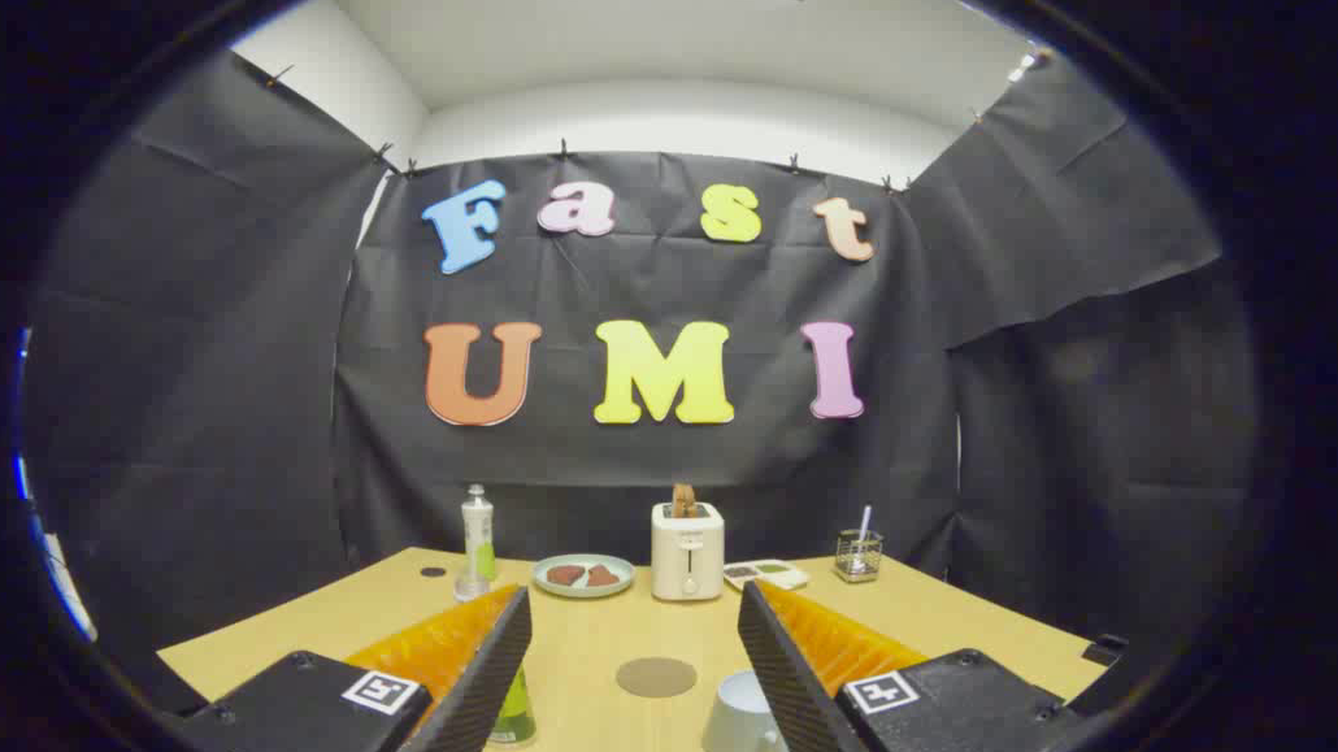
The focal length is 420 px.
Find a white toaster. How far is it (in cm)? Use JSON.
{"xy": [687, 550], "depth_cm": 69.0}
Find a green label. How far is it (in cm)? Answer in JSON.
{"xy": [487, 560], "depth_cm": 76.1}
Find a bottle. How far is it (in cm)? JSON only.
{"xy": [512, 717], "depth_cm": 24.4}
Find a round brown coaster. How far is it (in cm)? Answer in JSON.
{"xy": [657, 677], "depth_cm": 41.2}
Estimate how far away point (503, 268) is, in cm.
108.5
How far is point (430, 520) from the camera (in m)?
0.981
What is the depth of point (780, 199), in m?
1.149
